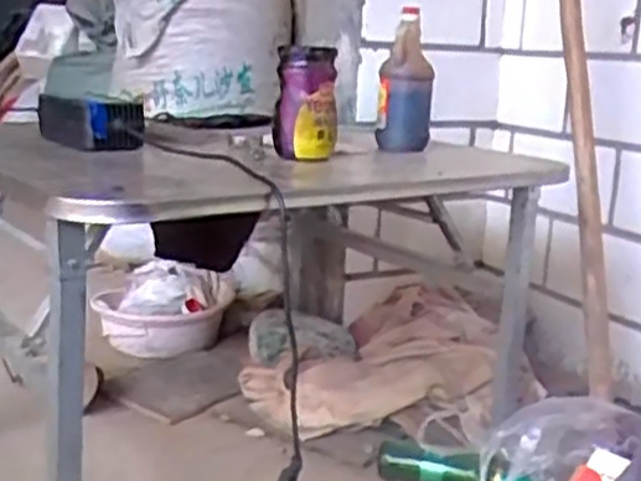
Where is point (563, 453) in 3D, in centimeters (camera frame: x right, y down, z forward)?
(38.3, 33.5, 133.1)

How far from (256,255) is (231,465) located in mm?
664

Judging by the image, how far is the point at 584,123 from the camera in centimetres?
136.3

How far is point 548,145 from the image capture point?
1626mm

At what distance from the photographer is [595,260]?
4.493 ft

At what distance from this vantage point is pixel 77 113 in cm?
106.0

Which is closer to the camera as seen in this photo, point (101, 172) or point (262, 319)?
point (101, 172)

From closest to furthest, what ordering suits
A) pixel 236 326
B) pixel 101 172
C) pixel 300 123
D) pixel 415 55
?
pixel 101 172
pixel 300 123
pixel 415 55
pixel 236 326

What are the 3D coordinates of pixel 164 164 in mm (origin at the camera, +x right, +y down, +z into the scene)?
(-188, -92, 1020)

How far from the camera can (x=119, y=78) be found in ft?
6.798

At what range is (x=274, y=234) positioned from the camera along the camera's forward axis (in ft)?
6.670

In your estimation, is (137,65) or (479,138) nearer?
(479,138)

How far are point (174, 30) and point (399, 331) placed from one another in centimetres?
89.3

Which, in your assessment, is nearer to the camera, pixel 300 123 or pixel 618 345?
pixel 300 123

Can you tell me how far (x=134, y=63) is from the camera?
7.007 ft

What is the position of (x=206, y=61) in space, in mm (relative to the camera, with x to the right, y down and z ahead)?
(-281, -442, 2088)

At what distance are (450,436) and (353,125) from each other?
1.916 ft

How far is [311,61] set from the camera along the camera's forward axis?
1.060m

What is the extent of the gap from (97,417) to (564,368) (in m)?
0.939

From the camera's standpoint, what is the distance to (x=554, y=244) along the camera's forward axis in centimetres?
169.3

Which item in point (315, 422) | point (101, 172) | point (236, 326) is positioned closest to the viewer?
point (101, 172)

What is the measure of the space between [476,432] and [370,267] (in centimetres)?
46.3

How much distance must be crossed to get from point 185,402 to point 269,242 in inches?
19.61
